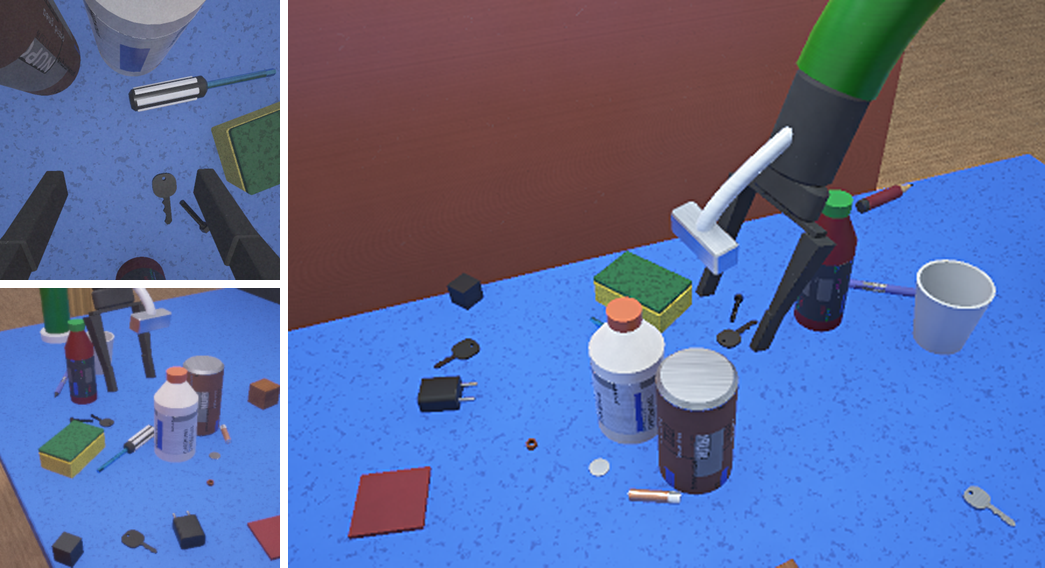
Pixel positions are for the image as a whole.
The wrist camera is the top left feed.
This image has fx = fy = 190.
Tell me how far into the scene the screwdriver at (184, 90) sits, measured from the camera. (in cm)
16.1 cm
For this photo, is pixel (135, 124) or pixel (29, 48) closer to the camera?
Pixel (29, 48)
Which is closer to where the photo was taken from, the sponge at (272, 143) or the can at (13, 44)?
The can
